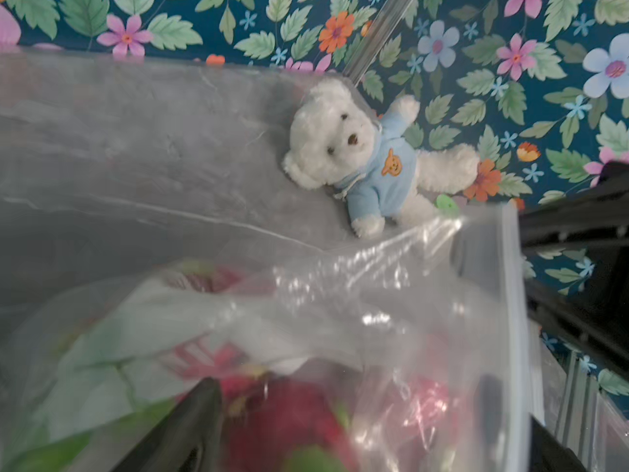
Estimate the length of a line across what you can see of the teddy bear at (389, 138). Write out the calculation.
Physical size: about 18.8 cm
Endpoints: (338, 198), (419, 104)
Size in the image = sqrt((419 - 338)^2 + (198 - 104)^2) = 124 px
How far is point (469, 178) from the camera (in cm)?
53.4
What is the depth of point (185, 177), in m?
0.37
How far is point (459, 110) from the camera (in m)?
0.68
